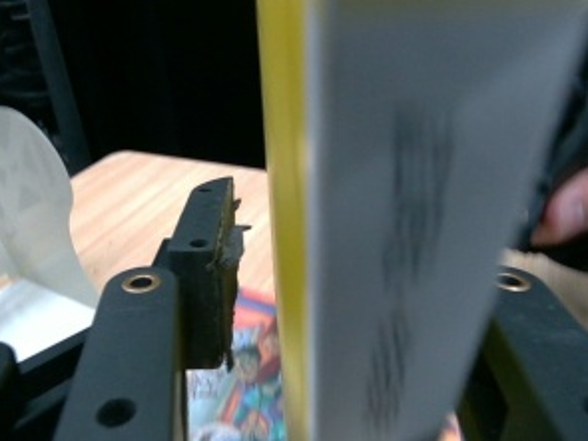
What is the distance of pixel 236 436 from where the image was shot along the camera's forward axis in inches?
8.16

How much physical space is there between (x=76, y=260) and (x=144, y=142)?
1.271 metres

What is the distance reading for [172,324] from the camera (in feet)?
0.219

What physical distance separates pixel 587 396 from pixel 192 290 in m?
0.065

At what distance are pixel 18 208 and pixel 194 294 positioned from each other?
0.999ft

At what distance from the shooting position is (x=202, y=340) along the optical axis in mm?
89

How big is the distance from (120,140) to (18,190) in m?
1.323

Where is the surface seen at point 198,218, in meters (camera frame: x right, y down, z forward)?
(-0.022, 0.000, 0.098)

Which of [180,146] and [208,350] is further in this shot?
[180,146]

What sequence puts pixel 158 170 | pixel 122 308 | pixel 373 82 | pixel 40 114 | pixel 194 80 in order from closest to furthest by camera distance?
pixel 373 82 → pixel 122 308 → pixel 158 170 → pixel 194 80 → pixel 40 114

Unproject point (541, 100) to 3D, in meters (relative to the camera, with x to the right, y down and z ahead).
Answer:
(0.027, -0.013, 0.049)

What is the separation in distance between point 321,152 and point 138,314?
0.042 meters

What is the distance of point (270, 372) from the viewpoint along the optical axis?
23.5cm

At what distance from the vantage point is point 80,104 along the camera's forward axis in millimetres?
1363

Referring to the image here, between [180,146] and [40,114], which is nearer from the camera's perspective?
[180,146]

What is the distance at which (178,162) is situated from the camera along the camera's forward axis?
0.590 metres

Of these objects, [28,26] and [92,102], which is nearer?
[92,102]

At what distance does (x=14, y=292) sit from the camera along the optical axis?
37.2cm

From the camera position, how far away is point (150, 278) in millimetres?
78

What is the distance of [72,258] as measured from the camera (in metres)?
0.323

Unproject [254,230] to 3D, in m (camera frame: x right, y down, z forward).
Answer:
(-0.041, 0.010, 0.442)

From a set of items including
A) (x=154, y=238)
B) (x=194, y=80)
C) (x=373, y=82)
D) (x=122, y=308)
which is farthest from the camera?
(x=194, y=80)
